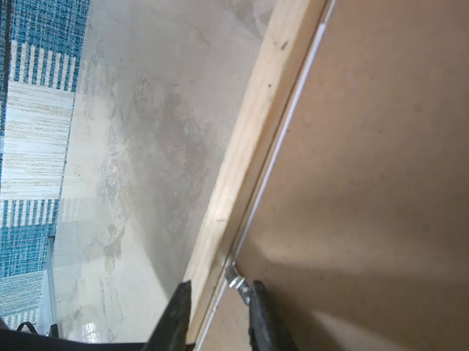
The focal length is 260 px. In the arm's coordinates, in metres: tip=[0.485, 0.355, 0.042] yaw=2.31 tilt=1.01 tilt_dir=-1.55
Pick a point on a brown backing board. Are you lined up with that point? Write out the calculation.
Brown backing board: pixel (415, 248)
Where the gripper would land if lowered vertically: (246, 288)
Gap right in the image ≈ 0.058 m
Gap up in the image ≈ 0.025 m
Image right, in the arm's axes = (cos(yaw), sin(yaw)) = (cos(2.31), sin(2.31)) = (-0.674, 0.739)
Image up, in the arm's axes = (-sin(yaw), cos(yaw)) = (-0.739, -0.674)
Move = gap right * image right + gap up * image up = 0.058 * (-0.674, 0.739) + 0.025 * (-0.739, -0.674) = (-0.058, 0.026) m
Target = tip + move = (0.485, 0.355) + (-0.058, 0.026) = (0.427, 0.381) m
Distance to move = sqrt((-0.058)^2 + 0.026^2) = 0.064 m
Lined up (within 0.02 m)? 0.064 >= 0.02, so no
